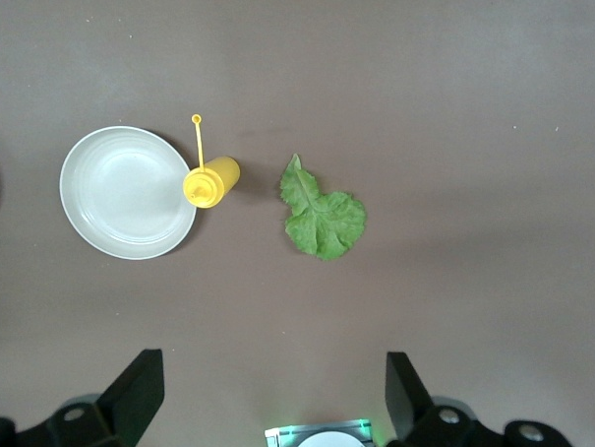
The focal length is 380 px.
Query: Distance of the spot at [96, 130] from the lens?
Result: 53.4 cm
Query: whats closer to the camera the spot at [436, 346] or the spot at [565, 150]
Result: the spot at [565, 150]
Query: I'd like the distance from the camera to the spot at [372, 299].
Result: 62.8 cm
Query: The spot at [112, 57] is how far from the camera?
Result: 52.7 cm
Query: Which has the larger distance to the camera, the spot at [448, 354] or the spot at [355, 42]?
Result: the spot at [448, 354]
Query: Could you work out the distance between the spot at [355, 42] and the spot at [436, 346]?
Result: 50.5 cm
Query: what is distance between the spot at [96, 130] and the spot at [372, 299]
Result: 48.9 cm
